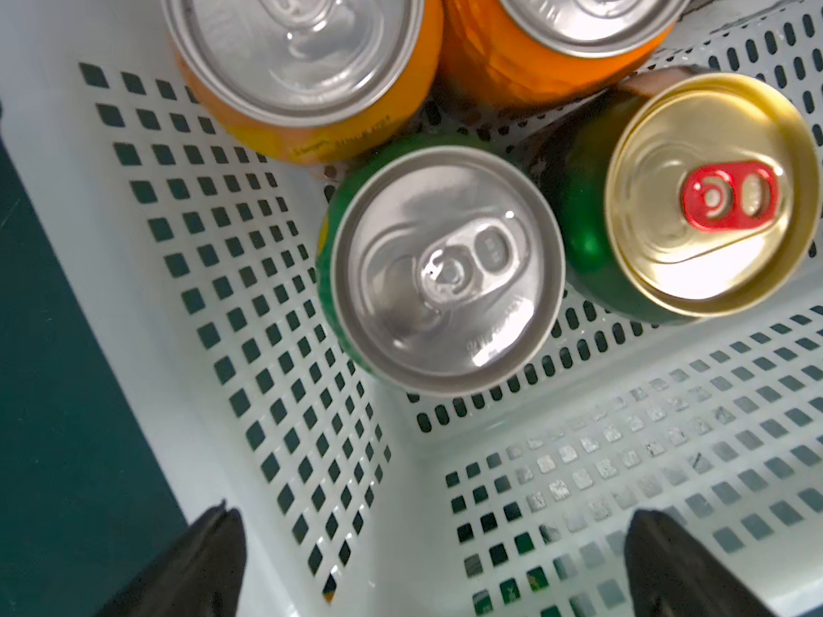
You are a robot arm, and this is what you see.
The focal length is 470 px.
Where do I need to move, side to side and up and down, to be pointing at the green can near x=440, y=254?
A) right 1 mm, up 43 mm B) right 1 mm, down 43 mm
-> A
Are you pointing at the gold-topped can near x=678, y=172 closely enough that the miss is under 50 mm?
A) Yes B) No
-> B
if the hand moves 20 mm straight ahead, does it still fall short of the green can near x=440, y=254
A) No B) Yes
-> B
How far forward until the jaws are level with the gold-topped can near x=678, y=172?
A) 92 mm B) 46 mm C) 185 mm
-> B
